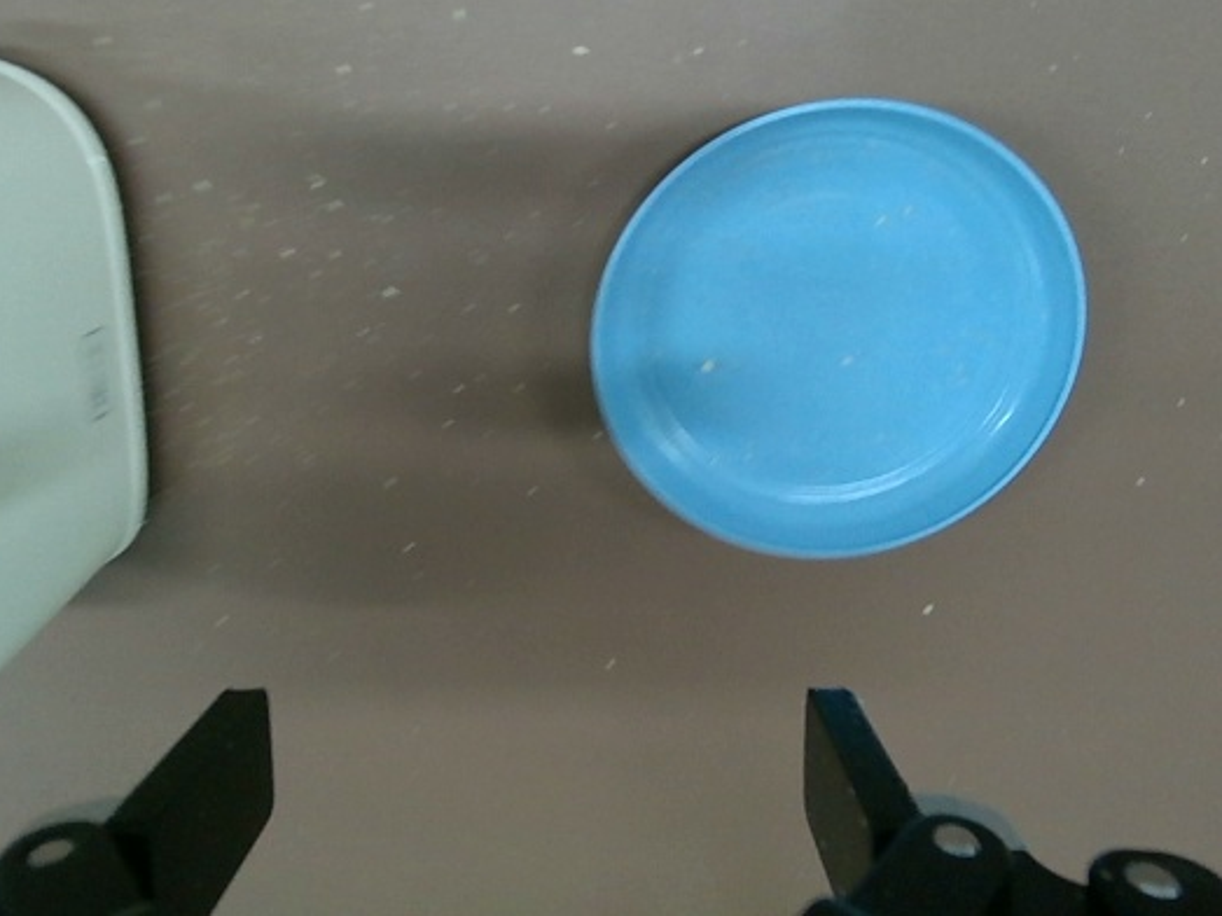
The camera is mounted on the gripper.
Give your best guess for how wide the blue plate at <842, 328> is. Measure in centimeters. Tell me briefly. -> Close to 19.8 centimetres.
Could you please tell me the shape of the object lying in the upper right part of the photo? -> Round, slightly oval in view
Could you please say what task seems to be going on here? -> The open gripper may be getting ready to pick up the blue plate, though it isn't touching anything yet.
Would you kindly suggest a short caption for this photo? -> Blue plate below an open gripper
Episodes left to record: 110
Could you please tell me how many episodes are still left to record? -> 110 episodes
